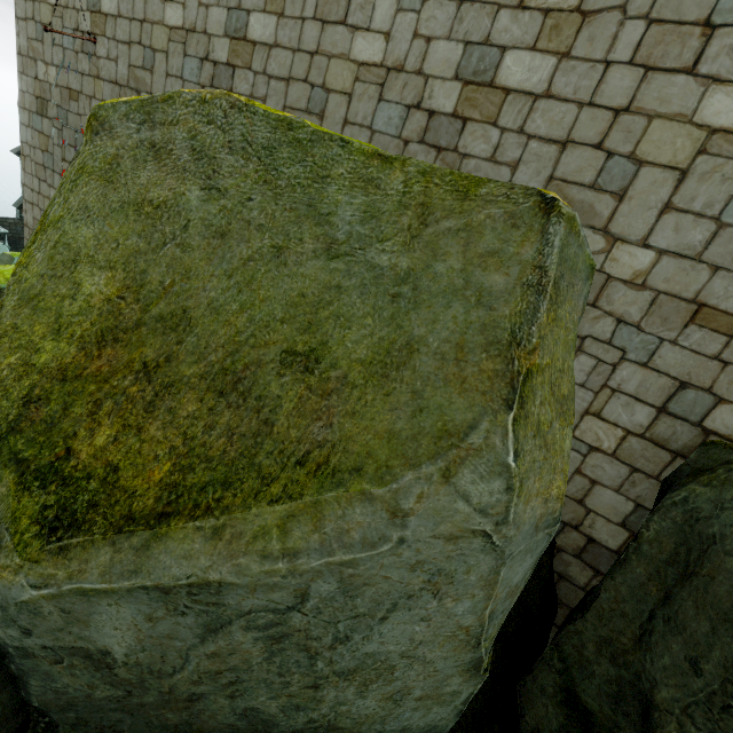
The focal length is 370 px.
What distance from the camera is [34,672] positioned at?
6.32 feet

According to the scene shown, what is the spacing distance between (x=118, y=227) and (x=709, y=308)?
5.01 metres

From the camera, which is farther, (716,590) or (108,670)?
(716,590)

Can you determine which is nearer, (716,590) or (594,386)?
(716,590)

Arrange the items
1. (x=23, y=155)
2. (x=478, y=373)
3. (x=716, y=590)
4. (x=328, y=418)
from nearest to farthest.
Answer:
(x=478, y=373) → (x=328, y=418) → (x=716, y=590) → (x=23, y=155)

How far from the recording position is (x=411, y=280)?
6.19 ft

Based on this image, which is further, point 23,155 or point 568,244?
point 23,155

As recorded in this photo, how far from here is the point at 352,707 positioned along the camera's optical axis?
221 centimetres

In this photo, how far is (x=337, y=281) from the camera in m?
2.04

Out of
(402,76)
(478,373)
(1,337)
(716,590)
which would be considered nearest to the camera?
(478,373)

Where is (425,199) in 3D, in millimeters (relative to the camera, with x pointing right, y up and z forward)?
(314, 888, 1953)

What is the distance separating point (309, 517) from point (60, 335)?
180 centimetres

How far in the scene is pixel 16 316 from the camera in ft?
6.98

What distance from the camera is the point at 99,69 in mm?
7203

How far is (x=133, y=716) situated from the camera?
2.15 m

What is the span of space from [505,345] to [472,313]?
22 centimetres

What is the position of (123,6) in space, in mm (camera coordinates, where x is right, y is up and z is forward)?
(-4353, 6442, 6555)

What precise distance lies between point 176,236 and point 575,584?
5.79 meters

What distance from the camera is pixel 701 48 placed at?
3213 millimetres

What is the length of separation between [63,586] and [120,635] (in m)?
0.39

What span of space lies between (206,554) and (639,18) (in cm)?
545

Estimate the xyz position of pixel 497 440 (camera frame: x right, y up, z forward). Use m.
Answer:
(0.55, -0.31, 1.54)

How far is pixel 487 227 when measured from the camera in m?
1.77
